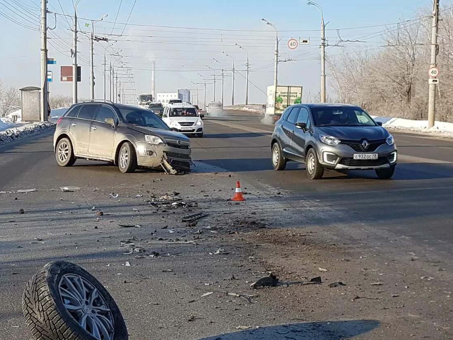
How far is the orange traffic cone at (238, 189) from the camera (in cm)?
1282.0
